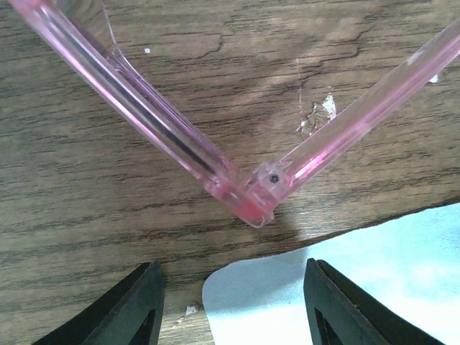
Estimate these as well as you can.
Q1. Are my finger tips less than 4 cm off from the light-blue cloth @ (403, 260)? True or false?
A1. false

